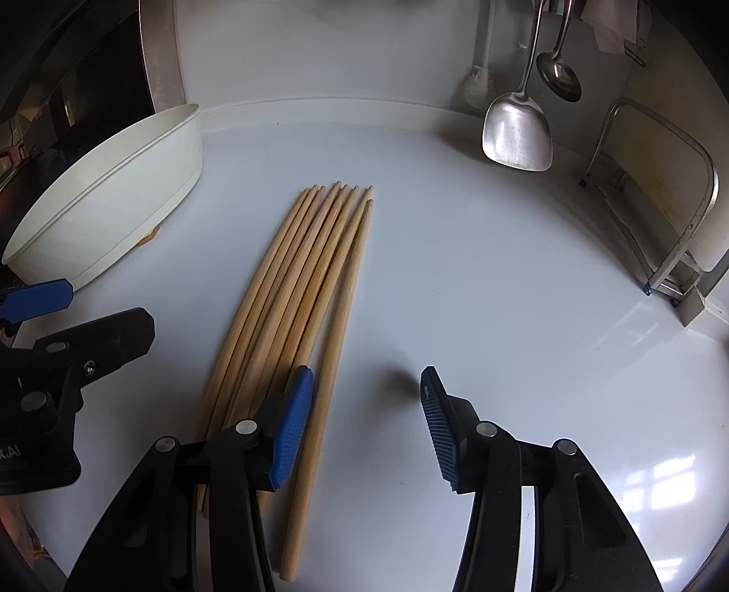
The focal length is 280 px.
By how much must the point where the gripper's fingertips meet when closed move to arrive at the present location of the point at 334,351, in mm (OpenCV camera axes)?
(-16, -17, 4)

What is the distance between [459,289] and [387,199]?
0.101 m

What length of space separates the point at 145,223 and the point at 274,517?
0.226 m

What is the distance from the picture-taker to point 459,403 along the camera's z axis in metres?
0.089

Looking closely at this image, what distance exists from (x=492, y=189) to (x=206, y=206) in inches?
10.73

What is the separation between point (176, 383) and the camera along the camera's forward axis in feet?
0.396

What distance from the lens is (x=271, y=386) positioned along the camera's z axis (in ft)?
0.399

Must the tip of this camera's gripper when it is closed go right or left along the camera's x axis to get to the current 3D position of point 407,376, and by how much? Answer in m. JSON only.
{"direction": "right", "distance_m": 0.019}

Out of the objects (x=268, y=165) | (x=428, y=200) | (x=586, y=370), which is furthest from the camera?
(x=268, y=165)

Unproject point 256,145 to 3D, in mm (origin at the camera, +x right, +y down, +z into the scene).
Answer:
(-139, -210, 291)

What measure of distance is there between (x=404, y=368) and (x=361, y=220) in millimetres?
113

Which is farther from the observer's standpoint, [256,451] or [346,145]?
[346,145]

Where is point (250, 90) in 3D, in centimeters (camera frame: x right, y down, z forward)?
(-17.9, -34.3, 30.9)

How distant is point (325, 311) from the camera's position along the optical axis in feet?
0.490

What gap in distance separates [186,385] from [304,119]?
391 mm

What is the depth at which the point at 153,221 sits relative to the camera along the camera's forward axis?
0.176 meters

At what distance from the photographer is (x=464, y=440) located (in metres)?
0.070

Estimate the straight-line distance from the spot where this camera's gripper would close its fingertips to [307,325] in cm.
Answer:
4.3

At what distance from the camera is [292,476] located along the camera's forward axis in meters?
0.101

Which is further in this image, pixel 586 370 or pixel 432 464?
pixel 586 370

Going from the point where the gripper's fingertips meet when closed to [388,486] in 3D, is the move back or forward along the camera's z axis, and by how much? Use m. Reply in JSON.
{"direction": "back", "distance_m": 0.028}

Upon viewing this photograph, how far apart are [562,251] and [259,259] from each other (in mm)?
240

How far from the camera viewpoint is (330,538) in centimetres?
8.6

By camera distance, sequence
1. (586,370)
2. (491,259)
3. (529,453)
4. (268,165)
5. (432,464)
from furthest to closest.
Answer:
(268,165)
(491,259)
(586,370)
(432,464)
(529,453)

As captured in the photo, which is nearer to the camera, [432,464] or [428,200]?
[432,464]

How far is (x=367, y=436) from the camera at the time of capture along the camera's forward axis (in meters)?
0.114

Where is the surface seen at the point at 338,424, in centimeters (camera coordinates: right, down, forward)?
(-1.2, 5.0, 11.6)
